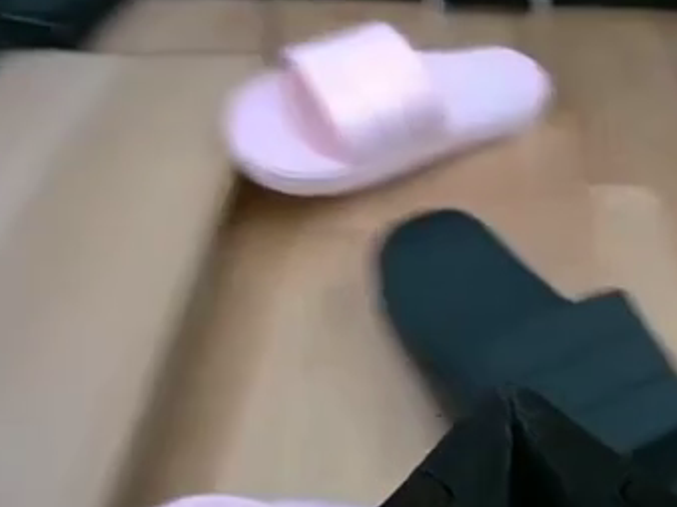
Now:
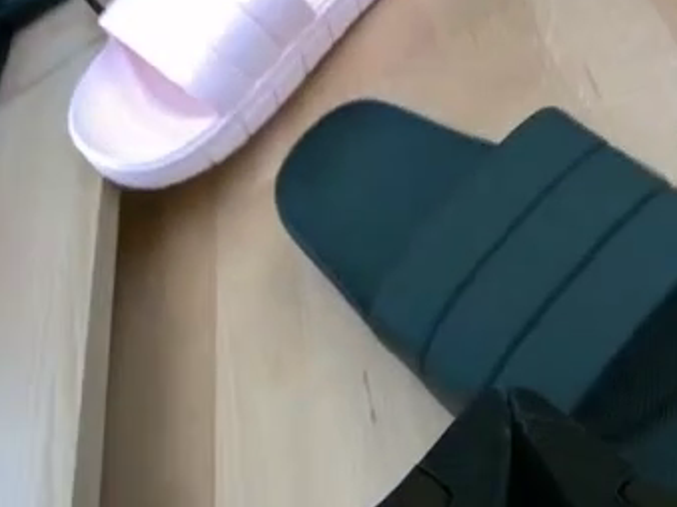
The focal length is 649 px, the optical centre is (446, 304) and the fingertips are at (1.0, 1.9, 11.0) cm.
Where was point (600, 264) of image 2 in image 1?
[621, 403]
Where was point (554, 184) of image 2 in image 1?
[600, 344]
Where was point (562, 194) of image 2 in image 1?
[603, 353]
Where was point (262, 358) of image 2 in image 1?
[304, 354]
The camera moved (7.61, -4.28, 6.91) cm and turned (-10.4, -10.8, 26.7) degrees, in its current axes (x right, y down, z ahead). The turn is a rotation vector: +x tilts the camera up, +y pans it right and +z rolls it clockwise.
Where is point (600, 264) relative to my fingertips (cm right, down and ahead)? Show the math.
Match in image 1: (621, 403)
Lens distortion: small
Corrected for the turn = (621, 403) rotated by (10.4, 10.8, -26.7) degrees = (758, 166)
Parallax in x = 758 − 600 = 158 px
Pixels from centre = 758 − 446 = 312 px
Depth = (focal length × move right − pixels from centre × move ahead) / parallax = (649 × 7.61 − 312 × 6.91) / 158 = (4938.89 − 2155.92) / 158 = 2782.97 / 158 = 17.6 cm
Right of the camera = (x − centre x) × depth / focal length = (600 − 446) × 17.6 / 649 = 4.2 cm
Down from the camera = (y − centre y) × depth / focal length = (264 − 304) × 17.6 / 649 = -1.1 cm
Offset = (right, down, depth) − fingertips = (4.2, -1.1, 17.6) − (1.0, 1.9, 11.0) = (3.2, -3.0, 6.6) cm
Is that point where the fingertips would close? no
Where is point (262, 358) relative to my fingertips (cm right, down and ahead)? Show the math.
Match in image 1: (304, 354)
Lens distortion: small
Corrected for the turn = (304, 354) rotated by (10.4, 10.8, -26.7) degrees = (435, 269)
Parallax in x = 435 − 262 = 173 px
Pixels from centre = 435 − 446 = -11 px
Depth = (focal length × move right − pixels from centre × move ahead) / parallax = (649 × 7.61 − (-11) × 6.91) / 173 = (4938.89 − (-76.01)) / 173 = 5014.9 / 173 = 29.0 cm
Right of the camera = (x − centre x) × depth / focal length = (262 − 446) × 29.0 / 649 = -8.2 cm
Down from the camera = (y − centre y) × depth / focal length = (358 − 304) × 29.0 / 649 = 2.4 cm
Offset = (right, down, depth) − fingertips = (-8.2, 2.4, 29.0) − (1.0, 1.9, 11.0) = (-9.2, 0.5, 18.0) cm
Is that point where the fingertips would close? no
